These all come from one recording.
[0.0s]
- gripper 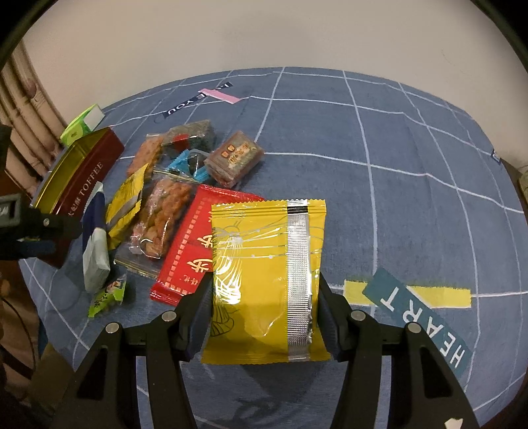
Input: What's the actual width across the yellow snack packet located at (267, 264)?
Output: My estimate is 55 mm.
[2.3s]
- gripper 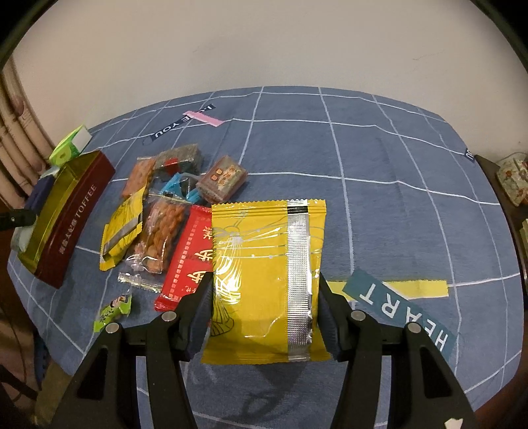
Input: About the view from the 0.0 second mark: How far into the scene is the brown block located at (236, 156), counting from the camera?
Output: Roughly 173 mm.
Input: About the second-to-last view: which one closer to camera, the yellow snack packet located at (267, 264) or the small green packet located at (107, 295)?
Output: The yellow snack packet is closer to the camera.
